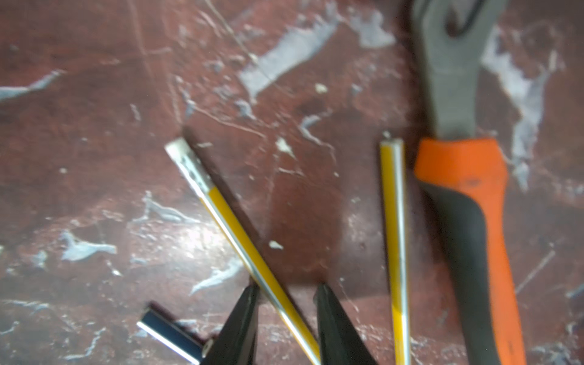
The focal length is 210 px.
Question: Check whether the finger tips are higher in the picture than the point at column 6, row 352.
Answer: yes

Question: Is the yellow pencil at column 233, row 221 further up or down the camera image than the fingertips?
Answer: up

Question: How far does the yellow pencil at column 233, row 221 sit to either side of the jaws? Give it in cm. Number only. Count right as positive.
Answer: -2.2

